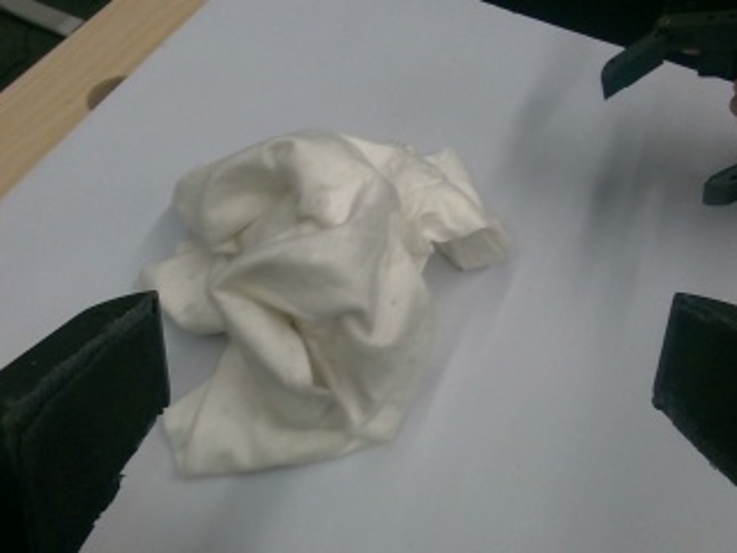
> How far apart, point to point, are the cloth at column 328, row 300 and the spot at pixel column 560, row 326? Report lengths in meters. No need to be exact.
Close to 0.18 meters.
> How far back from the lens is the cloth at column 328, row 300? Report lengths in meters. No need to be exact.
Looks like 0.22 meters.
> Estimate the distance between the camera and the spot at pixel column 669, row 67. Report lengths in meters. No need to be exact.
0.45 meters or so.
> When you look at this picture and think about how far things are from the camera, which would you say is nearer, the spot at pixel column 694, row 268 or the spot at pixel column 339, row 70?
The spot at pixel column 694, row 268, it seems.
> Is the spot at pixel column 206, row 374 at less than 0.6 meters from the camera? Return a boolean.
True
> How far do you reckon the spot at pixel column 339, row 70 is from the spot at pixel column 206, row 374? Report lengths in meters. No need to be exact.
Best guess: 0.27 meters.
